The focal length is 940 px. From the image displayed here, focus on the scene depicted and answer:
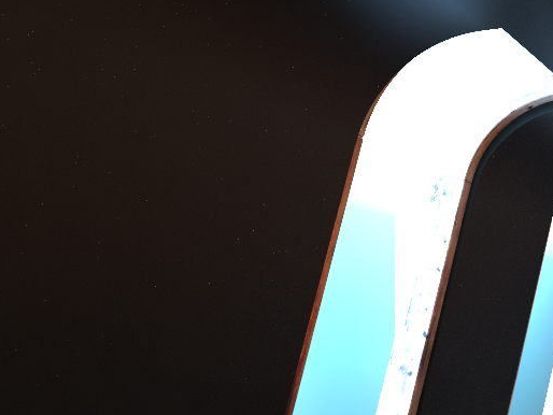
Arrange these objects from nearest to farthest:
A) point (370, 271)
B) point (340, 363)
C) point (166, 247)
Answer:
point (166, 247), point (340, 363), point (370, 271)

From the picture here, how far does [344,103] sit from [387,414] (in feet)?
6.96

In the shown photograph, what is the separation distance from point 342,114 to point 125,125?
50.6 inches

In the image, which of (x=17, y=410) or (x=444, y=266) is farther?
(x=444, y=266)

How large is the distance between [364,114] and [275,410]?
1259 millimetres

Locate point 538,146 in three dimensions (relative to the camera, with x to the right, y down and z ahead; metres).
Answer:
(1.56, -0.36, 5.65)

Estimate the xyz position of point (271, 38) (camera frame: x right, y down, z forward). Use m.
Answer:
(-0.02, -0.59, 3.28)

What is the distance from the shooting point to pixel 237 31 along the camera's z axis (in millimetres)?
3128

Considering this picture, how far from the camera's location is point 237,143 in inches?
132

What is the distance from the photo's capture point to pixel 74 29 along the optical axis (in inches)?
101

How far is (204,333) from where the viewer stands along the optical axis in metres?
3.47

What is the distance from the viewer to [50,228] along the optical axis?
2.70m

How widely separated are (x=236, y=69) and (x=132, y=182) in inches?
22.5

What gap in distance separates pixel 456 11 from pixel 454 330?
2.42 metres

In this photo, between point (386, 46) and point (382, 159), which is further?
point (382, 159)

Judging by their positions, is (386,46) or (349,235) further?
(349,235)

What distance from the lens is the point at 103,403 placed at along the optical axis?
10.2 ft

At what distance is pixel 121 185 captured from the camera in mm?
2899

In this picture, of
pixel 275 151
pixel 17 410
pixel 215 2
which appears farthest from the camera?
pixel 275 151

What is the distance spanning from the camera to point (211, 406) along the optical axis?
361cm

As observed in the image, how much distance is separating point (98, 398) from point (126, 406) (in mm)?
154

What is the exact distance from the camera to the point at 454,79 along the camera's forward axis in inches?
261

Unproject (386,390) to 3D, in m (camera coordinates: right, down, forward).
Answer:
(0.59, 0.97, 5.35)
